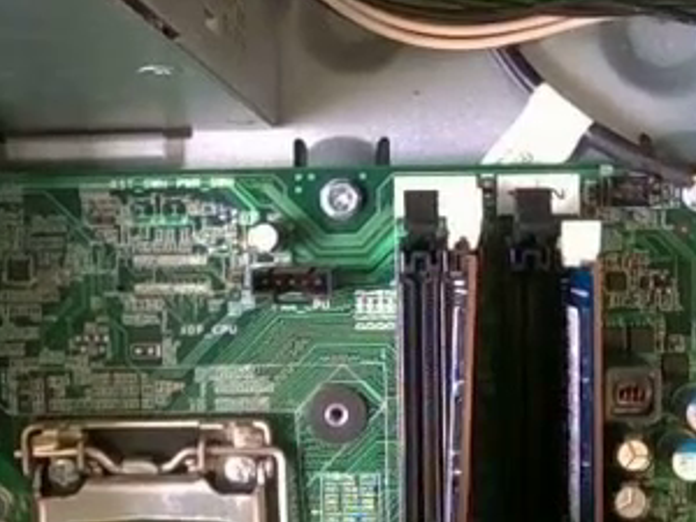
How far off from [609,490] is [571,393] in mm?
27

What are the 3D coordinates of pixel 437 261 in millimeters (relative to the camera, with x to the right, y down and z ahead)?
(16, 0, 164)

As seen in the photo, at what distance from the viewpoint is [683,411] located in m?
0.177

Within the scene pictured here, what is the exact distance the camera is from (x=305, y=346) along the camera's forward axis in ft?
0.610

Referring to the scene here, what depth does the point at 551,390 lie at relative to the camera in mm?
161

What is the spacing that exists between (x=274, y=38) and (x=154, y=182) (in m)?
0.038

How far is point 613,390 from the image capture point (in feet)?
0.578

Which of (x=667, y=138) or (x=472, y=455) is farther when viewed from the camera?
(x=667, y=138)

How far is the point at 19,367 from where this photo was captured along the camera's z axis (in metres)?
0.188

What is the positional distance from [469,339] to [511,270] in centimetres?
1.5

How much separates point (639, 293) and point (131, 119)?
0.345ft

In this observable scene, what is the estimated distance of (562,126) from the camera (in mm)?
183

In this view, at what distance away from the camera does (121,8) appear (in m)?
0.083

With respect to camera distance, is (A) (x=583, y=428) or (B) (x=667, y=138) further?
(B) (x=667, y=138)

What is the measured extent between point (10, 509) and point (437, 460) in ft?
0.289

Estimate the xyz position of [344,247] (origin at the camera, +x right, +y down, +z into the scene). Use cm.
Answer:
(-0.1, -0.3, 18.5)

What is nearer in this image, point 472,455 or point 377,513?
point 472,455

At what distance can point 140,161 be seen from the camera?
0.190 metres

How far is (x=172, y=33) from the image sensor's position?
10.2cm

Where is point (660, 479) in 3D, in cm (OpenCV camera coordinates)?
(6.3, 4.4, 18.1)
